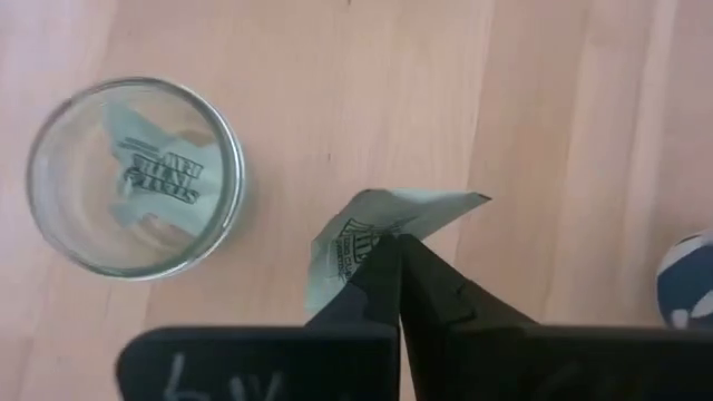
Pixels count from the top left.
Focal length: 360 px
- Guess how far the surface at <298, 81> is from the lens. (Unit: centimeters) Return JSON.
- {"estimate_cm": 17.6}
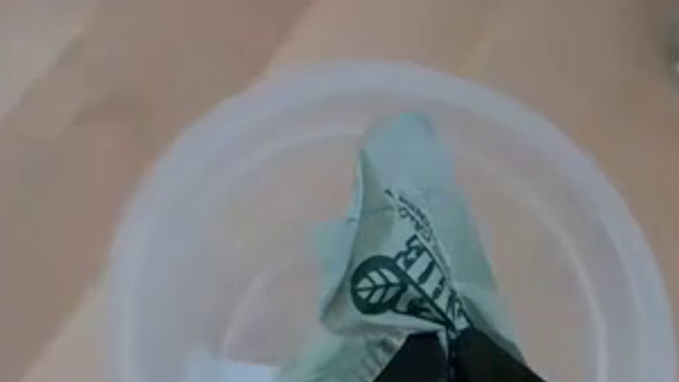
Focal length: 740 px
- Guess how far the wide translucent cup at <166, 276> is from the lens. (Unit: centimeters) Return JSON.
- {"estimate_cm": 13.9}
